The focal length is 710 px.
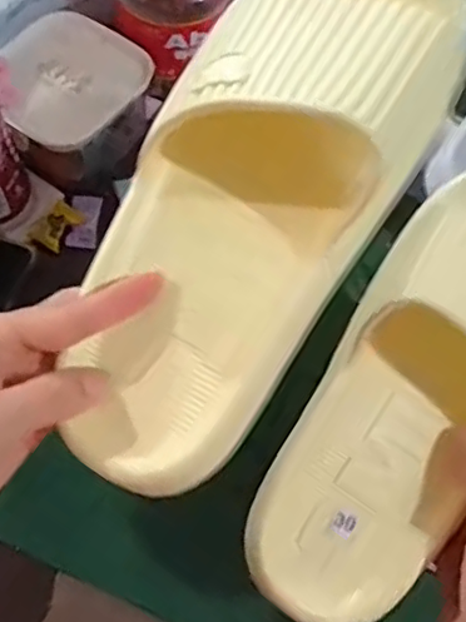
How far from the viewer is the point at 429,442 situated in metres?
0.38

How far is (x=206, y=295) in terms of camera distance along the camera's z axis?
0.29 metres

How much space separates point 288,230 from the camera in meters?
0.29

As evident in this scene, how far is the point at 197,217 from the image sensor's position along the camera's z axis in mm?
293

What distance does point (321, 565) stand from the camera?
352 millimetres

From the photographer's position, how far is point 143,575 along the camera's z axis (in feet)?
1.40

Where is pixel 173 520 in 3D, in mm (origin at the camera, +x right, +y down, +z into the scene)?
(-37, 125, 435)

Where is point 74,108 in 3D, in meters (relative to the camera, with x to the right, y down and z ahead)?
(-0.112, -0.144, 0.487)

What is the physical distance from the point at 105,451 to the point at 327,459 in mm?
128

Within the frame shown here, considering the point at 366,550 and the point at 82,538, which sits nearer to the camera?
the point at 366,550

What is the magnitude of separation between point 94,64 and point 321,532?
34.9cm

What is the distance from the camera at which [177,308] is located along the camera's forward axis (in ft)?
0.96

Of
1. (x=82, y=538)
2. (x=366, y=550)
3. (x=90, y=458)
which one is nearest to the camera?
(x=90, y=458)

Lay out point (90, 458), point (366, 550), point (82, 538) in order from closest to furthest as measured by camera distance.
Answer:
point (90, 458)
point (366, 550)
point (82, 538)

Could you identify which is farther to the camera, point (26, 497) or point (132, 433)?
point (26, 497)

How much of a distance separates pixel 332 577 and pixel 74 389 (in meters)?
0.16

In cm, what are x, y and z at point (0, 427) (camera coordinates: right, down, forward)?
(-8.4, 4.2, 25.3)

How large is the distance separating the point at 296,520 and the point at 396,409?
0.08 metres

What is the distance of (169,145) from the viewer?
0.918ft

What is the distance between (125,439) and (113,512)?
0.540 feet

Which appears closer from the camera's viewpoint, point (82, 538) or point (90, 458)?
point (90, 458)

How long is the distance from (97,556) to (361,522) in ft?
0.52

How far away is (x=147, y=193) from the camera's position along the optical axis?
29.3cm
